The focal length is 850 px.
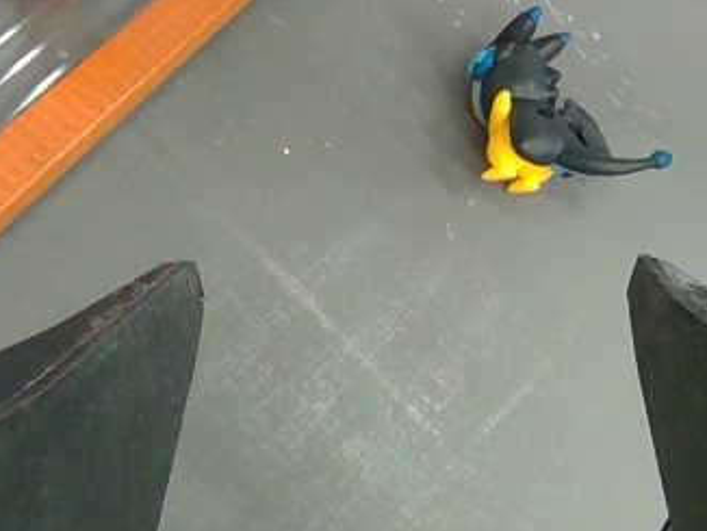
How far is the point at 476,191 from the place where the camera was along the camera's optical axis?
0.324 m

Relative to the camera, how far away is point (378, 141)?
1.039ft

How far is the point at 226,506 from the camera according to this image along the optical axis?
0.264 m

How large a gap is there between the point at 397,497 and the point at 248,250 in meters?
0.094

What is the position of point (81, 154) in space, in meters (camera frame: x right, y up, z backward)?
(-0.083, 0.034, -0.261)

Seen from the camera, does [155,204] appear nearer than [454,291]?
Yes

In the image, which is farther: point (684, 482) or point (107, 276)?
point (107, 276)

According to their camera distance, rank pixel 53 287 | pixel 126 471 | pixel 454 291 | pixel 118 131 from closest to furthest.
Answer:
pixel 126 471
pixel 53 287
pixel 118 131
pixel 454 291

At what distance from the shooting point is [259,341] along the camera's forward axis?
0.281 metres

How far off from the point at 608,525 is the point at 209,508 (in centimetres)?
14.0

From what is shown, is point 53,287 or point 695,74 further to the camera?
point 695,74

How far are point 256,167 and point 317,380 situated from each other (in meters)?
0.076

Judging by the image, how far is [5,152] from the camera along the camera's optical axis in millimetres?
248

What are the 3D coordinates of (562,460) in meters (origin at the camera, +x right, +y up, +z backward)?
(0.074, -0.068, -0.304)

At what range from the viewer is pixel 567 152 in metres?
0.298

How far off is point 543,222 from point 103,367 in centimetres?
24.8

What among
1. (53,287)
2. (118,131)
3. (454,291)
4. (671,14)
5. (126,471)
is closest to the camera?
(126,471)

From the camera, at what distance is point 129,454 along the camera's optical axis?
11.9cm

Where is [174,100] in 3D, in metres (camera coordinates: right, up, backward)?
(-0.062, 0.058, -0.294)

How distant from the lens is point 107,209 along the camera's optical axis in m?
0.276

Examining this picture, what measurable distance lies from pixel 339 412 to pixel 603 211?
0.140 meters

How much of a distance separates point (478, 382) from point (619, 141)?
129 millimetres

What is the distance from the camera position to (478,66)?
30.9cm
